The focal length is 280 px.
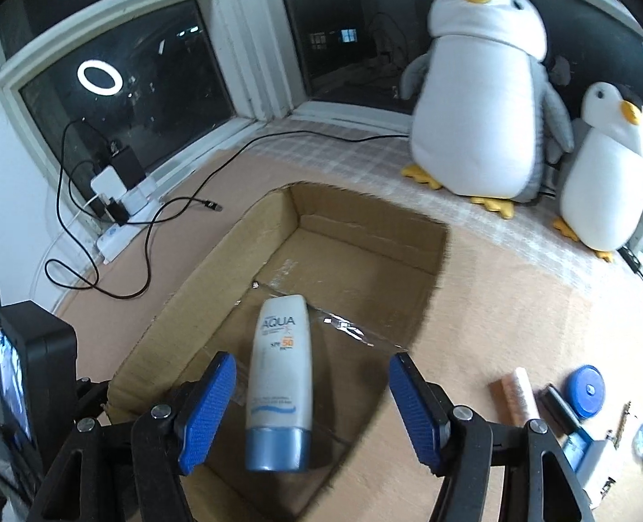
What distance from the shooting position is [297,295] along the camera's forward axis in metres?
0.233

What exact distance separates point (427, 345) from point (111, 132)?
1.824 ft

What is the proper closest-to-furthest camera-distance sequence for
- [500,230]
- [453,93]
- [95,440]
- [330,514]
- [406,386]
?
[95,440] → [406,386] → [330,514] → [453,93] → [500,230]

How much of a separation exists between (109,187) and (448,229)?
0.451 meters

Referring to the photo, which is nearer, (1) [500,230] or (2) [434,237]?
(2) [434,237]

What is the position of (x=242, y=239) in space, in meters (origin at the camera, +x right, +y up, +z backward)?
(-0.071, 0.020, -0.244)

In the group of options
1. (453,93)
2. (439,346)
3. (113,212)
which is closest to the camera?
(439,346)

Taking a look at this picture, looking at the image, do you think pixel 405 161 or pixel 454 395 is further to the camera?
pixel 405 161

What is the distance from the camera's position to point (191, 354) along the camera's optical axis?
0.218 metres

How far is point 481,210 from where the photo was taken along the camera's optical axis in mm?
294

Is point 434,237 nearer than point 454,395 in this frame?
No

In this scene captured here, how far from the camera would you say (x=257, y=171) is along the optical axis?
16.18 inches

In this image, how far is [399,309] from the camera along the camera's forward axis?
0.224 m

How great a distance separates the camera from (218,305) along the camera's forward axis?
0.235 meters

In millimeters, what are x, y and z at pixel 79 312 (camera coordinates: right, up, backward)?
(-354, -67, -288)

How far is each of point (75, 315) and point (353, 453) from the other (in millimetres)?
412

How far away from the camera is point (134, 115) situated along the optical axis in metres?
0.365

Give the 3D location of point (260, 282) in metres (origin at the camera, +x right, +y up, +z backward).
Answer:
(-0.059, -0.020, -0.262)

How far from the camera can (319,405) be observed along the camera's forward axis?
18.5 centimetres

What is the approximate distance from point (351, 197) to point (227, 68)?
1.473ft

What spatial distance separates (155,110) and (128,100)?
61mm

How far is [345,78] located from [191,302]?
54.1 cm

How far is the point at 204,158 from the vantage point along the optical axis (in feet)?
1.562
